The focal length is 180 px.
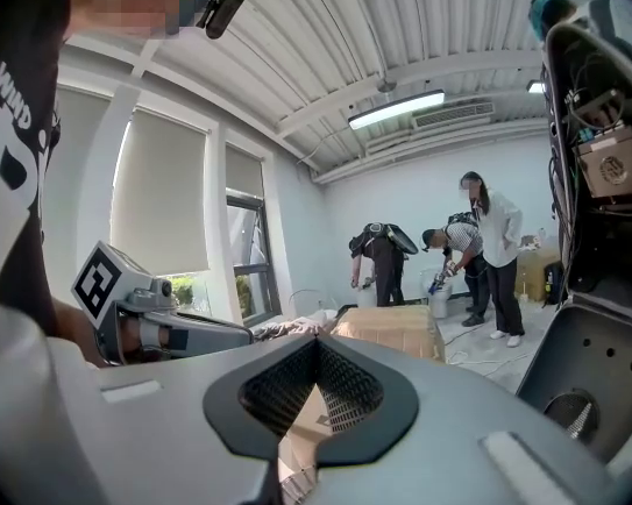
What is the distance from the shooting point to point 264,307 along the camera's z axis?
84.94 inches

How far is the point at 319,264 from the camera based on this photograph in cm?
271.2

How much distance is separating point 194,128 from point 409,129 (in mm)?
2815

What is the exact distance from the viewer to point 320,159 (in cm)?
292.6

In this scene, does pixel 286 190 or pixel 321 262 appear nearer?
pixel 286 190

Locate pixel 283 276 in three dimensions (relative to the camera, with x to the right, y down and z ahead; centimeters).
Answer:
(-39.3, 28.8, 208.8)

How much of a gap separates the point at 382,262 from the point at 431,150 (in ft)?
7.104

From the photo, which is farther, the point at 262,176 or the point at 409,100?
the point at 262,176

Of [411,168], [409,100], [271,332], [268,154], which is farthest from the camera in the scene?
[411,168]

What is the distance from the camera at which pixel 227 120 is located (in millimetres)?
1466

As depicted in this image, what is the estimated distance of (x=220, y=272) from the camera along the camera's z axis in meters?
1.345

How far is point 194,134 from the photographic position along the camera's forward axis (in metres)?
1.324

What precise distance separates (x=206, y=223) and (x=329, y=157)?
2.412m

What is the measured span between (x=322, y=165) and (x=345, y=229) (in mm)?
1247

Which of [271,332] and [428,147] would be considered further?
[428,147]

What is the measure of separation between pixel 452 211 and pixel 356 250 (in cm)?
172.1

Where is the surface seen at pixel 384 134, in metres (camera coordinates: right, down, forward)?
(1.080, -1.871, 2.353)

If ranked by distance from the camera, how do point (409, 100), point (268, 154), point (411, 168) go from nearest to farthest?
1. point (409, 100)
2. point (268, 154)
3. point (411, 168)

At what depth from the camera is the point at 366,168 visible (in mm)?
2792

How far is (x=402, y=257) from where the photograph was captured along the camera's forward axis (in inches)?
71.43

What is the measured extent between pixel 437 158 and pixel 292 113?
7.560ft

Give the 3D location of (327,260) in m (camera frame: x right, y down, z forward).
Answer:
(0.198, 0.129, 2.984)

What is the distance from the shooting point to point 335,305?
116.49 inches
